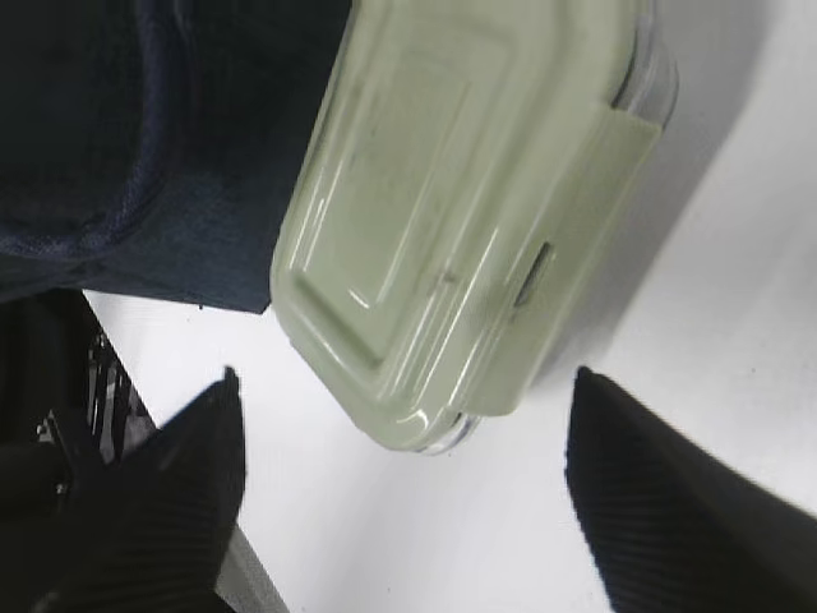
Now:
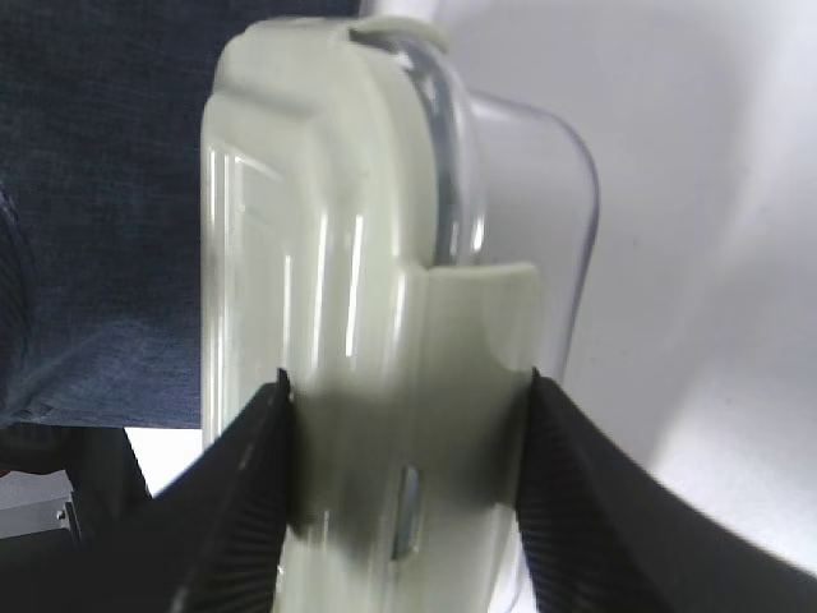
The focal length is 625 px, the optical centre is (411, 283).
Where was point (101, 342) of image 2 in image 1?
[177, 194]
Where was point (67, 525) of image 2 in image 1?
[43, 439]
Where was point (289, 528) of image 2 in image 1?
on the gripper
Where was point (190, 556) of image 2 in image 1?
on the gripper
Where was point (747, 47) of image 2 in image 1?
out of view
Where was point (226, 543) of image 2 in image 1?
on the gripper
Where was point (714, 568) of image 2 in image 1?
on the gripper
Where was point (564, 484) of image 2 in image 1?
on the gripper
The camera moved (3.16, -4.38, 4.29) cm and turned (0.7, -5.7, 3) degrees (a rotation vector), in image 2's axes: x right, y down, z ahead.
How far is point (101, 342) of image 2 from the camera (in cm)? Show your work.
In image 1: (177, 194)
Lens distortion: small
Corrected for the turn = (177, 194) rotated by (-0.7, 5.7, -3) degrees = (242, 215)
Shift in x = 242 − 101 = 141 px
Pixels from centre = 242 − 411 = -169 px
Depth = (focal length × move right − pixels from centre × move ahead) / shift = (625 × 3.16 − (-169) × 4.29) / 141 = (1975 − (-725.01)) / 141 = 2700.01 / 141 = 19.1 cm
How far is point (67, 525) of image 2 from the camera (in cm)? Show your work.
In image 1: (43, 439)
Lens distortion: small
Corrected for the turn = (43, 439) rotated by (-0.7, 5.7, -3) degrees = (130, 456)
Shift in y = 456 − 525 = -69 px
Pixels from centre = 456 − 283 = 173 px
Depth = (focal length × move down − pixels from centre × move ahead) / shift = (625 × (-4.38) − 173 × 4.29) / (-69) = (-2737.5 − 742.17) / (-69) = -3479.67 / (-69) = 50.4 cm
